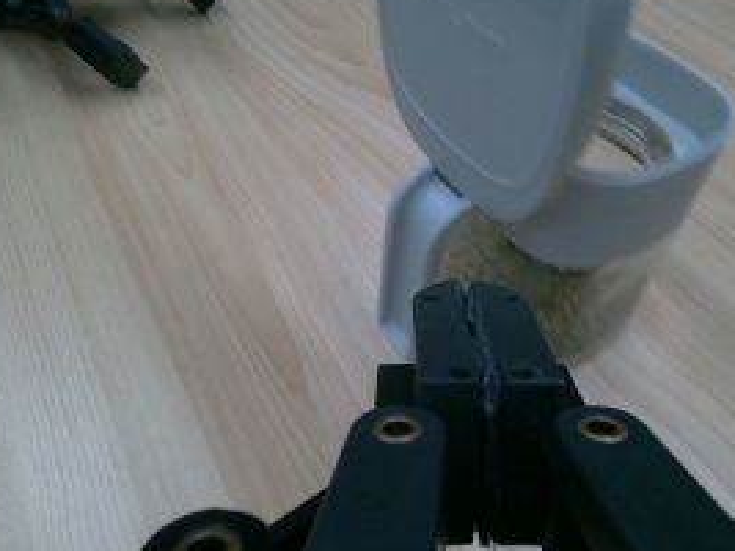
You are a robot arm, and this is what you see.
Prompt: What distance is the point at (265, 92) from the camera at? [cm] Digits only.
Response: 36.3

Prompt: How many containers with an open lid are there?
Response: Just one.

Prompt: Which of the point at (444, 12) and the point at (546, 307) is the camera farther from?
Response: point at (546, 307)

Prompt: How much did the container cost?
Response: The photo doesn't show its price, so I can't tell.

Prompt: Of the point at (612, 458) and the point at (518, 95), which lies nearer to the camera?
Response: point at (612, 458)

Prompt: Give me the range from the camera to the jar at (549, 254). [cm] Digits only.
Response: 17.3

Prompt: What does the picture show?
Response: A black gripper is in front of a clear container with a grey, open flip-top lid and greenish-brown contents, on a light wood-grain surface.

